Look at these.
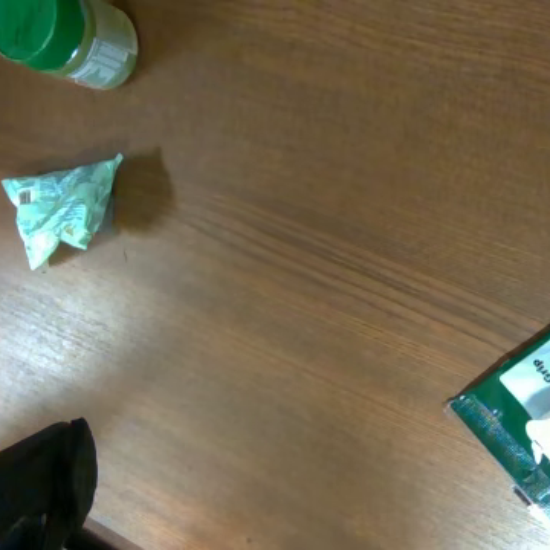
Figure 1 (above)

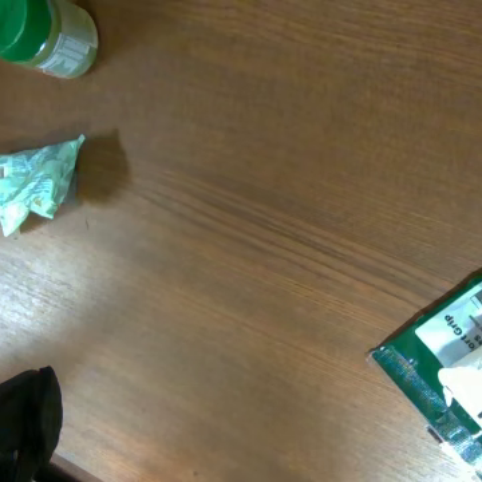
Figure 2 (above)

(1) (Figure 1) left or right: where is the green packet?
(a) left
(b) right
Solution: a
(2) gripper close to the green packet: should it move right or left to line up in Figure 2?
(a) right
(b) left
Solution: b
